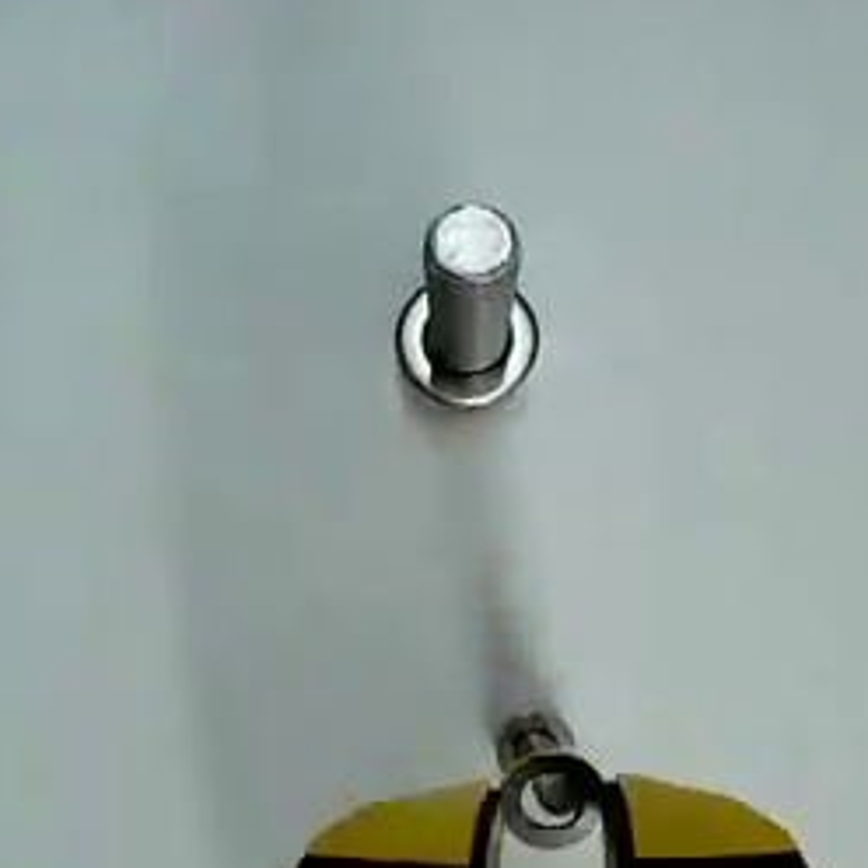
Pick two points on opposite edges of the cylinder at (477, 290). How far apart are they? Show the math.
Physical size ≈ 1.8 cm
Edges: (428, 290), (516, 290)
Apparent size = 516 - 428 = 88 px
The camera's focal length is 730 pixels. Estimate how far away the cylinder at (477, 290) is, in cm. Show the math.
Depth = focal length × physical size / apparent size = 730 × 1.8 / 88 = 14.9 cm
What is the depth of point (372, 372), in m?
0.199
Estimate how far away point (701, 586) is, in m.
0.193
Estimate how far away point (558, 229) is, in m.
0.214
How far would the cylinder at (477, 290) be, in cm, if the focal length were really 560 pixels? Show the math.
Depth = focal length × physical size / apparent size = 560 × 1.8 / 88 = 11.5 cm
